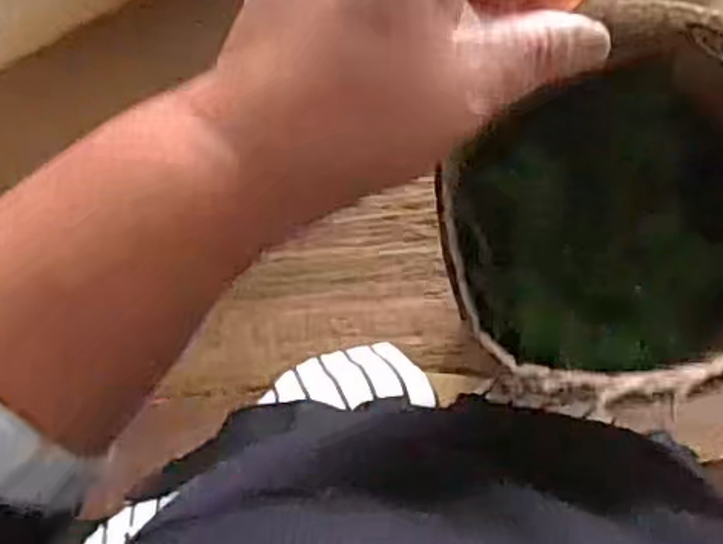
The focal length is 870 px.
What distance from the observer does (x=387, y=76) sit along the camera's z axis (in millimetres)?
230

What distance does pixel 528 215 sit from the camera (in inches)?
13.76

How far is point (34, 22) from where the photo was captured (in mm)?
764

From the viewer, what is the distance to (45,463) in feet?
0.812

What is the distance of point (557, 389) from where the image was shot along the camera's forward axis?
27.0 cm

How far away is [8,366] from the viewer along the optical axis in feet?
0.773

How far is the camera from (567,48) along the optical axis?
258mm

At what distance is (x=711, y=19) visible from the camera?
0.857 feet
